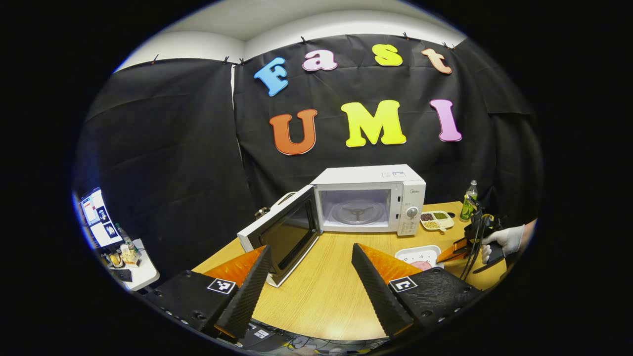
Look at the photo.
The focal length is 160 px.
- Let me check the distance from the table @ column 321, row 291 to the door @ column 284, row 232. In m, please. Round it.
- Looks like 0.23 meters.
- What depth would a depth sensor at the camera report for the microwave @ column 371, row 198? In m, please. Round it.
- 0.70 meters.
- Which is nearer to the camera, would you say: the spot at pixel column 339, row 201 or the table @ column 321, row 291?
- It looks like the table @ column 321, row 291 is nearer.
